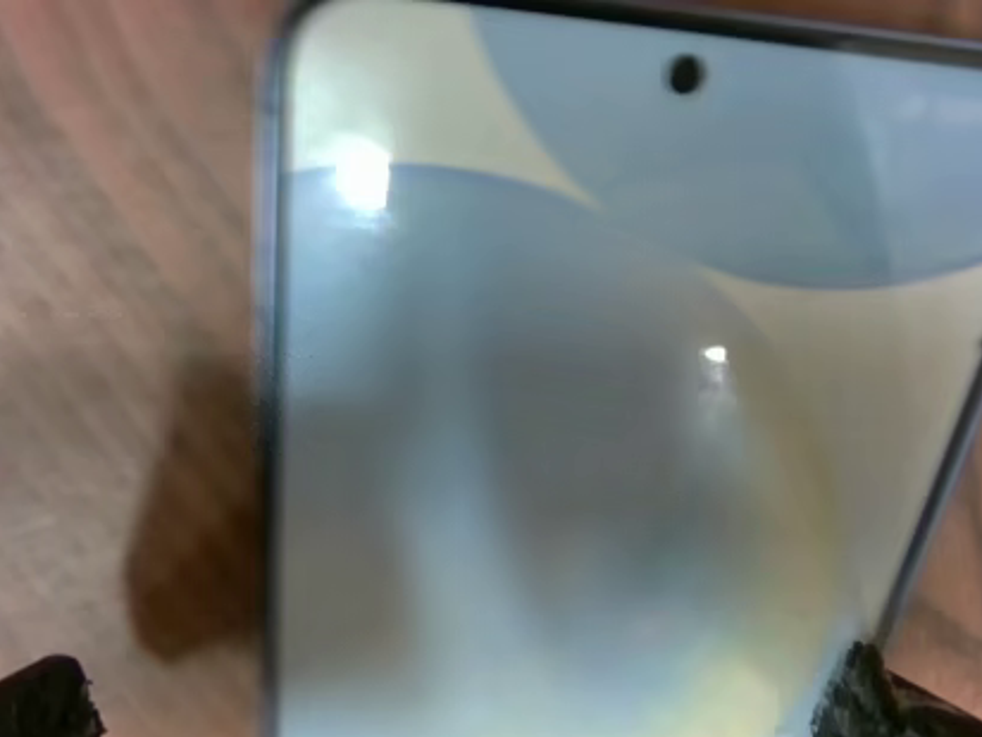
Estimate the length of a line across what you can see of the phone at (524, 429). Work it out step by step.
True size ≈ 8.4 cm
Edge pixels: (265, 429), (971, 429)
Size in pixels = 971 − 265 = 706 px
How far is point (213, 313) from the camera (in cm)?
8.8
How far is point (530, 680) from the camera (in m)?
0.10
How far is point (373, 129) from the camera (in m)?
0.07
